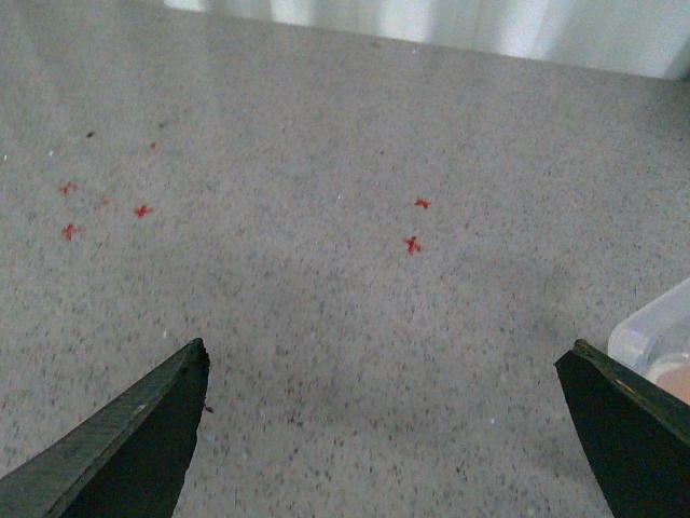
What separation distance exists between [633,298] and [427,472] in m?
0.196

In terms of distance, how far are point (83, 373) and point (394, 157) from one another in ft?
0.968

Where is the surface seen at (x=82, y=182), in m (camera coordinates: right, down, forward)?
(-0.220, -0.070, 0.359)

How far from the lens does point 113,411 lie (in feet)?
0.239

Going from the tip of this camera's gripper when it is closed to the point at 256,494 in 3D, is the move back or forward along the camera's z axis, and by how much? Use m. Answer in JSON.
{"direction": "forward", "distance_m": 0.111}

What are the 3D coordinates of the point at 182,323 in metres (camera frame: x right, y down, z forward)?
(-0.103, 0.037, 0.275)

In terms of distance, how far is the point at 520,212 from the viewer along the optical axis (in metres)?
0.352

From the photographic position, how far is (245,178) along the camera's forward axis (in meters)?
0.369

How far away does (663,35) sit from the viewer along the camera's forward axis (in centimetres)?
47.8

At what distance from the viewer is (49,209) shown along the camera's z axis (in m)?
0.337

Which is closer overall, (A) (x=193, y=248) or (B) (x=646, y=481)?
(B) (x=646, y=481)

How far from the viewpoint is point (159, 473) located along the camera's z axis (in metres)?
0.078

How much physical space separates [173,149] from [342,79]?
21.1 cm

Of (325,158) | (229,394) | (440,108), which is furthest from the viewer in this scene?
(440,108)

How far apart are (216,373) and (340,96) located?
1.087ft

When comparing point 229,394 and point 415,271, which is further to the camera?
point 415,271

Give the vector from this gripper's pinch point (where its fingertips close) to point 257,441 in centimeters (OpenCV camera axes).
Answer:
(-5.6, 7.3, 12.8)

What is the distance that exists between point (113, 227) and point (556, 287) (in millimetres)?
331

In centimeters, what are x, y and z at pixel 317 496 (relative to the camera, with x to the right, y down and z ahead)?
(-1.3, 11.5, 21.3)

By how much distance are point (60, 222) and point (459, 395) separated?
1.034 ft

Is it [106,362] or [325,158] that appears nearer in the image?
[106,362]

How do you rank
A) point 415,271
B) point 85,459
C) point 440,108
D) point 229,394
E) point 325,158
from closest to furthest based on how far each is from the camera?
point 85,459 < point 229,394 < point 415,271 < point 325,158 < point 440,108

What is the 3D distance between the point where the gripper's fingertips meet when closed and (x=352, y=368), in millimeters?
161

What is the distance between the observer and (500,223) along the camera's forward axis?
342 millimetres

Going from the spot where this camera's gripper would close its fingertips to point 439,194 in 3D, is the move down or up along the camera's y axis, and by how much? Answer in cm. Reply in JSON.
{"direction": "up", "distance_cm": 8.1}

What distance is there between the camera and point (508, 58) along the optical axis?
53.5 centimetres

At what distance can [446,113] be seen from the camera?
17.62 inches
